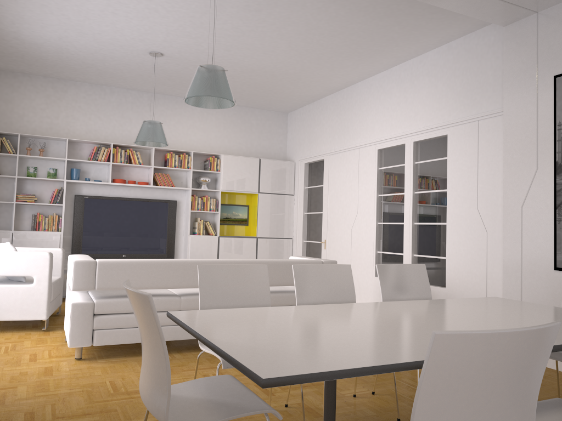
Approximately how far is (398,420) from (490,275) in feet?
8.91

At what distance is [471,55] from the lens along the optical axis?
18.3 ft

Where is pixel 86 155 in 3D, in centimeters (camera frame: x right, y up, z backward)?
(-319, 73, -800)

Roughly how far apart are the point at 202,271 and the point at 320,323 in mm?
979

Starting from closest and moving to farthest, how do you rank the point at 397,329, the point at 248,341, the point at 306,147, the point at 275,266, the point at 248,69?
the point at 248,341
the point at 397,329
the point at 275,266
the point at 248,69
the point at 306,147

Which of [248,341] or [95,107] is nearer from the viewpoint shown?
[248,341]

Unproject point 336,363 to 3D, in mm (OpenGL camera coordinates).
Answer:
(186, -543, -1621)

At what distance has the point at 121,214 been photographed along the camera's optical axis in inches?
320

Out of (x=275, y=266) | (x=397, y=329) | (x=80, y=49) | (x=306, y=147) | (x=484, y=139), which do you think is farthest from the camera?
(x=306, y=147)

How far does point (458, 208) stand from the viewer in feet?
18.5

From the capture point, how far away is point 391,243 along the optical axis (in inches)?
265

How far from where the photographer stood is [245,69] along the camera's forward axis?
718cm

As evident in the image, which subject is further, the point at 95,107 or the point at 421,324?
the point at 95,107

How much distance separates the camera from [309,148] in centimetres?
891

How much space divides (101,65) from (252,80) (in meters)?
2.26

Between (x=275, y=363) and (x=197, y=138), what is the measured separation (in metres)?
7.66

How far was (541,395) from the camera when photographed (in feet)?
11.8

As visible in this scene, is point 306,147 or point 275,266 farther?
point 306,147

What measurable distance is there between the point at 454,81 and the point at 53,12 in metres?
4.67

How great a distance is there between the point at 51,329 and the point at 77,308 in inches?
59.5

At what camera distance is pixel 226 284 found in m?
3.07

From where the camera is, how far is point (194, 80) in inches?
164

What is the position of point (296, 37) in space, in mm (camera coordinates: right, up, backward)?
(190, 1980, -5912)
